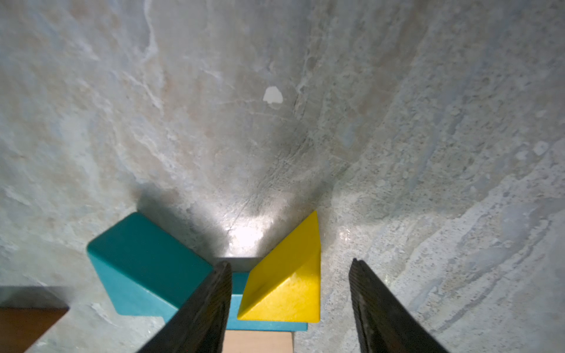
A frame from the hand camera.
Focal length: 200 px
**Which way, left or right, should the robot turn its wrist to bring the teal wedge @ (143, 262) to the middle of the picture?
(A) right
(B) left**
(B) left

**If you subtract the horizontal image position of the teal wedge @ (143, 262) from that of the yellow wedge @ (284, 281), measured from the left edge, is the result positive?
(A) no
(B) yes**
(B) yes

